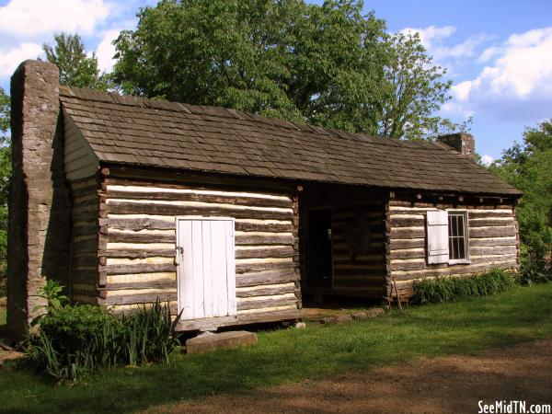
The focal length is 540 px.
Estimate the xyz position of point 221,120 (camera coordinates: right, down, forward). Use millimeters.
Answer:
(-1253, -1969, 12250)

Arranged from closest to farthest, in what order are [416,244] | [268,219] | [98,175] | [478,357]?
[478,357] → [98,175] → [268,219] → [416,244]

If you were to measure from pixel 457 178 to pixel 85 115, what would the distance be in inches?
409

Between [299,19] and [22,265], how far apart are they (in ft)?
65.6

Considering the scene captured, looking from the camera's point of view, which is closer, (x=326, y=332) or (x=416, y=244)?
(x=326, y=332)

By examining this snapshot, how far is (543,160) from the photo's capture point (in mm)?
34875

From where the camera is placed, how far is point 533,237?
20312 mm

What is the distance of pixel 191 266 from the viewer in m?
9.48

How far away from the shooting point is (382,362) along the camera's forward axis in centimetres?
726

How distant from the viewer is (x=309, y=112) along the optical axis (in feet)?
87.6

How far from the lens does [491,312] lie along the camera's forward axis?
11.3 meters

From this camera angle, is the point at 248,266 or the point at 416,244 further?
the point at 416,244

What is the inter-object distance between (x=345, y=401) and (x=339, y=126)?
64.2 ft

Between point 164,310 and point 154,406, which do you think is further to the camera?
point 164,310

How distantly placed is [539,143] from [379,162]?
44.3 m

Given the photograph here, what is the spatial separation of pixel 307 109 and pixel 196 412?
73.7 feet

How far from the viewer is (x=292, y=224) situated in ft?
36.0

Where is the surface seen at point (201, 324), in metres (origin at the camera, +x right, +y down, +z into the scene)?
(-1.33, 2.07, 9.46)

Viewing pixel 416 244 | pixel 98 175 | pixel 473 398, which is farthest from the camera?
pixel 416 244

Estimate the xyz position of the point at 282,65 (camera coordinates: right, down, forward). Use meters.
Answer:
(0.31, -6.25, 23.69)

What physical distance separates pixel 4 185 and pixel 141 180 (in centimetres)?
1419

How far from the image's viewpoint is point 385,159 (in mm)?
14594

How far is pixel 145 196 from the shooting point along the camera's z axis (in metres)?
9.09
